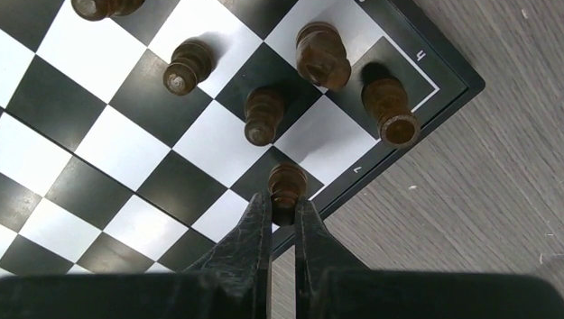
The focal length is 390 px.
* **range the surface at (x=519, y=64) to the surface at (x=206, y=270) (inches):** 6.2
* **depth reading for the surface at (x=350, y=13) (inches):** 5.6
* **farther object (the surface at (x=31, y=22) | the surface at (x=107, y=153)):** surface at (x=107, y=153)
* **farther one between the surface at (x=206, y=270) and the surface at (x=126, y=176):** surface at (x=126, y=176)
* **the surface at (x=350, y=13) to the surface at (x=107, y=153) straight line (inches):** 4.7
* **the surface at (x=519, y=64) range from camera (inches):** 6.4
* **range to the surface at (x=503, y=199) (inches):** 7.9
